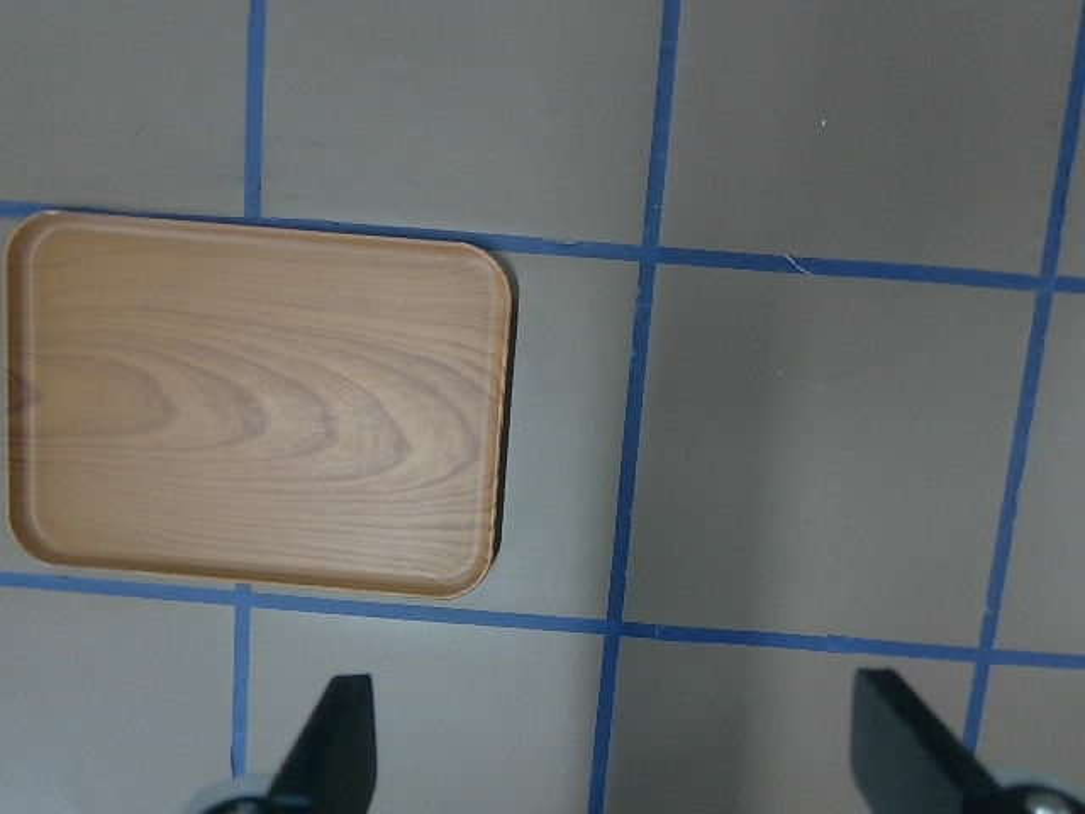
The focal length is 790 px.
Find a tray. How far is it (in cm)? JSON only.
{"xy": [246, 402], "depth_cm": 49.8}
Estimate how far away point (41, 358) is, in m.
0.495
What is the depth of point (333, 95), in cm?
47.3
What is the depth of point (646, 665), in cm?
51.9
